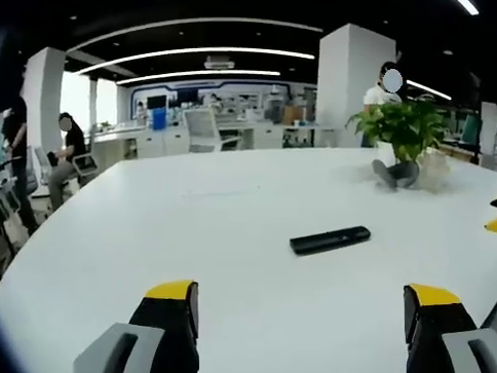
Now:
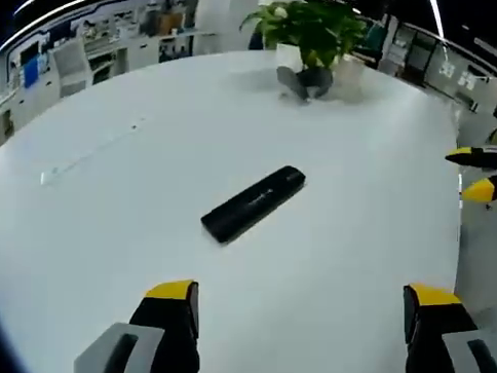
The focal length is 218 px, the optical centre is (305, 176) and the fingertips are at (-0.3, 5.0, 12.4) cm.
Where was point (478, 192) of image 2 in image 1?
out of view
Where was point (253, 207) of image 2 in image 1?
[328, 241]
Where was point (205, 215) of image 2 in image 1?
[294, 238]
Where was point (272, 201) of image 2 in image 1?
[342, 242]
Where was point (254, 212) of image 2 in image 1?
[327, 244]
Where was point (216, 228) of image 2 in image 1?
[298, 247]
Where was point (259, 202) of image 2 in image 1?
[334, 241]
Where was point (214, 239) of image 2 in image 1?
[294, 253]
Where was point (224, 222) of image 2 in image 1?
[305, 244]
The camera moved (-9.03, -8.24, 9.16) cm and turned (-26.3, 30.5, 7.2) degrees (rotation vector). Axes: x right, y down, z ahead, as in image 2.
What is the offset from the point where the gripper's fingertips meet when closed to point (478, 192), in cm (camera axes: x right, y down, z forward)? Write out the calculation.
In image 1: out of view, so can't triangulate
Depth ~ 22.0 cm
Right of the camera ~ 22.7 cm
Down from the camera ~ 2.1 cm
From the fingertips = (right, down, depth) - fingertips = (22.7, 2.1, 22.0) - (-0.3, 5.0, 12.4) = (23.0, -2.9, 9.6) cm
Between the fingers? no
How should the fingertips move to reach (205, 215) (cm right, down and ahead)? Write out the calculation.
In image 1: (294, 238)
Lens distortion: small
Corrected for the turn = (294, 238) rotated by (26.3, -30.5, -7.2) degrees = (165, 145)
Disparity in y = 145 - 215 = -70 px
Pixels from centre = 145 - 176 = -31 px
Depth = (focal length * move down - pixels from centre * move ahead) / disparity = (218 * (-8.24) - (-31) * 9.16) / (-70) = (-1796.32 - (-283.96)) / (-70) = -1512.36 / (-70) = 21.6 cm
Right of the camera ~ -10.8 cm
Down from the camera ~ 4.2 cm
From the fingertips = (right, down, depth) - fingertips = (-10.8, 4.2, 21.6) - (-0.3, 5.0, 12.4) = (-10.5, -0.8, 9.2) cm
Between the fingers? no
